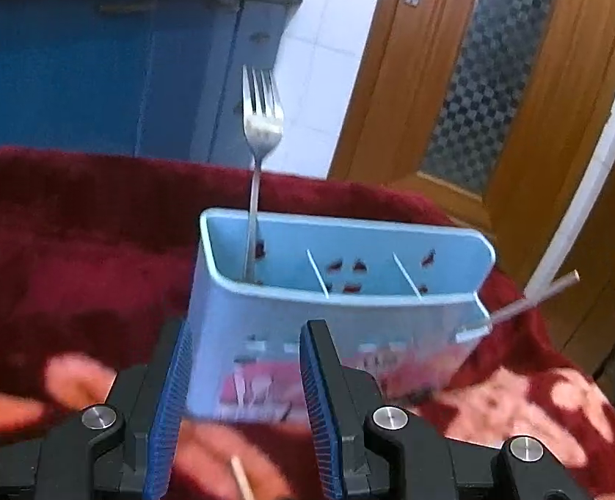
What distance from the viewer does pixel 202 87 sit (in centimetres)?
107.2

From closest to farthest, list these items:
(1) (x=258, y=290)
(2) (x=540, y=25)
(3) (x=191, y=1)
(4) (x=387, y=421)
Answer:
(4) (x=387, y=421), (1) (x=258, y=290), (3) (x=191, y=1), (2) (x=540, y=25)

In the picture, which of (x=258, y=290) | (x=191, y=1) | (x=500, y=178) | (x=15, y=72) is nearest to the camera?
(x=258, y=290)

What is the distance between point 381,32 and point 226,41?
0.558 metres

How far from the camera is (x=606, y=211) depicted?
3.898ft

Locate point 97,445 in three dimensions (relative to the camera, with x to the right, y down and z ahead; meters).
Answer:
(-0.036, 0.035, 0.069)

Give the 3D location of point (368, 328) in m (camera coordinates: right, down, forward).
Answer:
(0.031, 0.039, 0.223)

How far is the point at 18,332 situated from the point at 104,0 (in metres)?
0.604

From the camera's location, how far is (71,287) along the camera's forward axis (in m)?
0.292

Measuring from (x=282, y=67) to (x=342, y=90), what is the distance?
227 mm

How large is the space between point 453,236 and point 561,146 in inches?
52.64

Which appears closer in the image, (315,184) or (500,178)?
(315,184)

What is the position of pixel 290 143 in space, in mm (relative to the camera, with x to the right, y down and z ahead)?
(-60, -388, 1632)

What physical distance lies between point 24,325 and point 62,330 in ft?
0.087

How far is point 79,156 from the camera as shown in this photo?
44.9 centimetres

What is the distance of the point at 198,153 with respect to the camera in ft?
4.011

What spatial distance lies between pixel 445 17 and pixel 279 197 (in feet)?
3.741

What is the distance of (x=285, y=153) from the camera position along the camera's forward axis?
165.5cm

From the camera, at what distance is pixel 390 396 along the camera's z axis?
0.280 m

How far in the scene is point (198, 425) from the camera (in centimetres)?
24.1

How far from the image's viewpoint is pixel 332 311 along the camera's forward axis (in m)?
0.209

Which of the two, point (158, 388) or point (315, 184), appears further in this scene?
point (315, 184)

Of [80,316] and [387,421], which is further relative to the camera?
[80,316]
